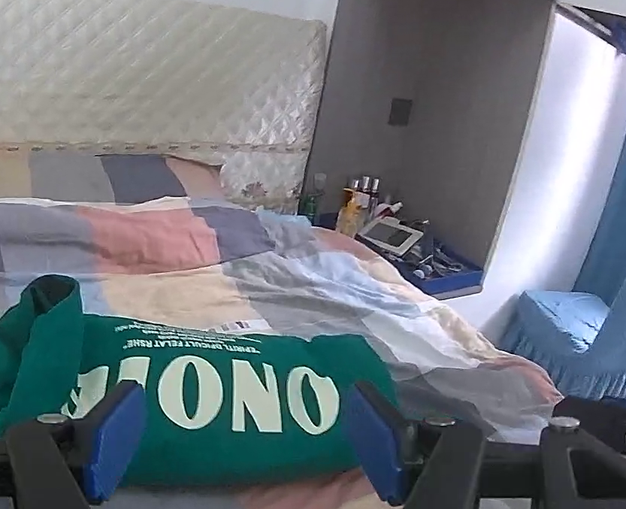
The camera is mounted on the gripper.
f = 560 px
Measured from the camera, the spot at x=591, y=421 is twenty-seven centimetres away.
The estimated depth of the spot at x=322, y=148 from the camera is one hundred sixty-three centimetres.
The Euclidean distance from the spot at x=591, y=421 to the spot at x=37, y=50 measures one hundred twenty-one centimetres.
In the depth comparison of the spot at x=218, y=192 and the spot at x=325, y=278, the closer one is the spot at x=325, y=278.
